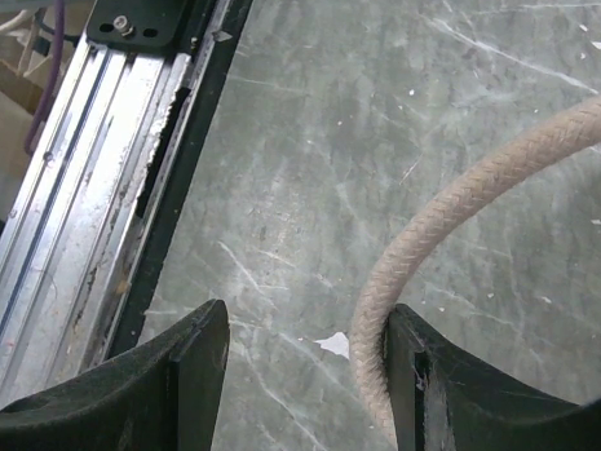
Operator: Is pixel (x=336, y=225) in excess of 10cm from the lens?
Robot: Yes
Operator: Of pixel (x=181, y=361) and pixel (x=282, y=372), which has the smaller depth?
Robot: Pixel (x=181, y=361)
Operator: Which one is more in the foreground, pixel (x=157, y=433) or pixel (x=352, y=191)?
Robot: Pixel (x=157, y=433)
Operator: Does pixel (x=273, y=434) lie farther from the camera than pixel (x=331, y=124)?
Robot: No
Operator: how far apart pixel (x=282, y=372) and pixel (x=157, y=433)
Round it.
Robot: 18cm
Operator: Estimate how far pixel (x=273, y=434) lies from pixel (x=336, y=225) in the physical scene. Round it.
Robot: 12cm
